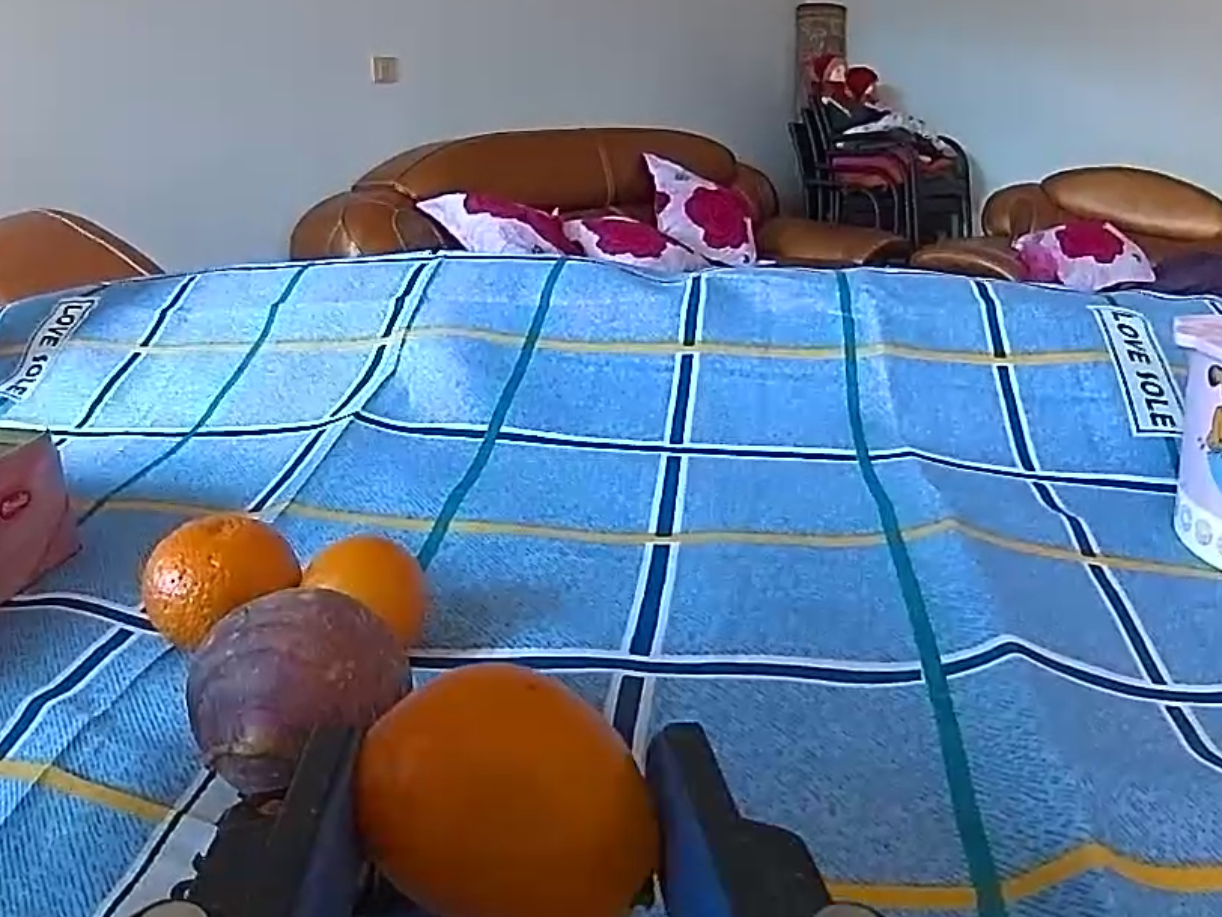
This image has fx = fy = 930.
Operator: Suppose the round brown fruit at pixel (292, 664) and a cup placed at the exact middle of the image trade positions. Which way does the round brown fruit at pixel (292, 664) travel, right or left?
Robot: Right.
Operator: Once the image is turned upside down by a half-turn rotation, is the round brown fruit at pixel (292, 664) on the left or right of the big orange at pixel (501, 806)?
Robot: Right.
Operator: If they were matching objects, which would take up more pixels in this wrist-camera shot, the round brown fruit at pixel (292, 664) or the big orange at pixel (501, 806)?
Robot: The big orange.
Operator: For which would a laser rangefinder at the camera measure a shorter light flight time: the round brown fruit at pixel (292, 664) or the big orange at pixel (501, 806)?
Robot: The big orange.
